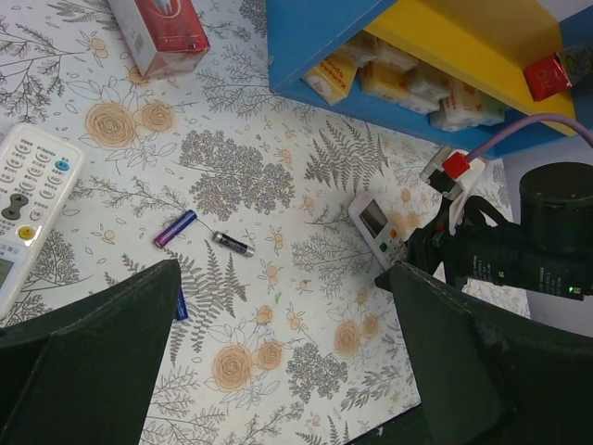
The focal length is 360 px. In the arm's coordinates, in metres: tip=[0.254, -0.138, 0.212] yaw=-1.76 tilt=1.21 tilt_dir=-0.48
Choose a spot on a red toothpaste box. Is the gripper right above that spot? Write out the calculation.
Red toothpaste box: pixel (163, 31)
Spot straight below the gripper: (146, 291)
Error right in the picture ≈ -0.022 m (measured parallel to the ground, though from here the point appears right of the landing spot)
Error up in the picture ≈ 0.207 m
Picture right, in the arm's axes = (cos(yaw), sin(yaw)) = (cos(-1.76), sin(-1.76)) = (-0.188, -0.982)
Picture up, in the arm's axes = (-sin(yaw), cos(yaw)) = (0.982, -0.188)
Move = error right * picture right + error up * picture up = -0.022 * (-0.188, -0.982) + 0.207 * (0.982, -0.188) = (0.207, -0.017) m
New position = tip + move = (0.254, -0.138) + (0.207, -0.017) = (0.461, -0.155) m
Distance to move = sqrt(0.207^2 + (-0.017)^2) = 0.208 m
Lined up (within 0.02 m)? 0.208 >= 0.02, so no
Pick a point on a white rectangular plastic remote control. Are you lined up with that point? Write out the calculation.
White rectangular plastic remote control: pixel (40, 164)
Spot straight below the gripper: (146, 291)
Error right in the picture ≈ -0.088 m
Error up in the picture ≈ 0.081 m
Picture right, in the arm's axes = (cos(yaw), sin(yaw)) = (cos(-1.76), sin(-1.76)) = (-0.188, -0.982)
Picture up, in the arm's axes = (-sin(yaw), cos(yaw)) = (0.982, -0.188)
Move = error right * picture right + error up * picture up = -0.088 * (-0.188, -0.982) + 0.081 * (0.982, -0.188) = (0.096, 0.071) m
New position = tip + move = (0.254, -0.138) + (0.096, 0.071) = (0.350, -0.067) m
Distance to move = sqrt(0.096^2 + 0.071^2) = 0.119 m
Lined up (within 0.02 m)? 0.119 >= 0.02, so no
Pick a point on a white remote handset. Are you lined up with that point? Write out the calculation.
White remote handset: pixel (382, 235)
Spot straight below the gripper: (146, 291)
Error right in the picture ≈ 0.273 m
Error up in the picture ≈ 0.079 m
Picture right, in the arm's axes = (cos(yaw), sin(yaw)) = (cos(-1.76), sin(-1.76)) = (-0.188, -0.982)
Picture up, in the arm's axes = (-sin(yaw), cos(yaw)) = (0.982, -0.188)
Move = error right * picture right + error up * picture up = 0.273 * (-0.188, -0.982) + 0.079 * (0.982, -0.188) = (0.026, -0.283) m
New position = tip + move = (0.254, -0.138) + (0.026, -0.283) = (0.280, -0.421) m
Distance to move = sqrt(0.026^2 + (-0.283)^2) = 0.284 m
Lined up (within 0.02 m)? 0.284 >= 0.02, so no
